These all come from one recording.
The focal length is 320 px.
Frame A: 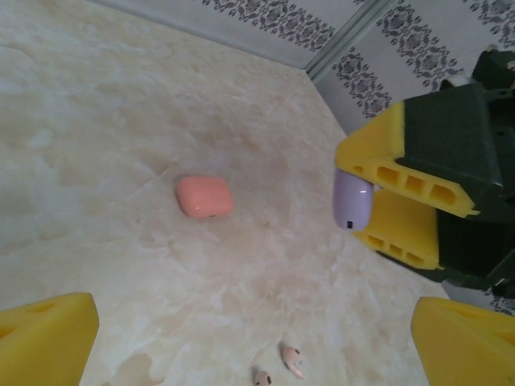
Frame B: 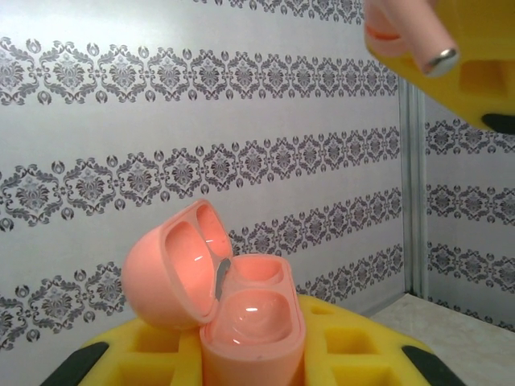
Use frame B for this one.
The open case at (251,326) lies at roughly 2.7 inches from the camera.
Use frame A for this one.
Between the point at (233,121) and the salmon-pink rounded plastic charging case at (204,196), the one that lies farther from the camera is the point at (233,121).
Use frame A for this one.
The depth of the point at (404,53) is 26.5 inches.
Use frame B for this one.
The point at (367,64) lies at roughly 24.7 inches from the camera.
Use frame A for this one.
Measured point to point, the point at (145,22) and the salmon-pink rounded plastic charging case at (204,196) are 11.8 inches apart.
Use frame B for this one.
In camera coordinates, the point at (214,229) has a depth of 4.1 inches.
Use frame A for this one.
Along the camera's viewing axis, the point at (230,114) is 18.1 inches out.
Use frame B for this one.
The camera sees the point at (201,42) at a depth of 17.6 inches.
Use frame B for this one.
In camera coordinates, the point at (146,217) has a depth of 16.8 inches.
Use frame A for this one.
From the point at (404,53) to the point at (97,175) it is 26.5 inches.
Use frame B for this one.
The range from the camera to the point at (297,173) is 21.9 inches.
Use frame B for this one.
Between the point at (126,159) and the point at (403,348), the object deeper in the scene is the point at (126,159).
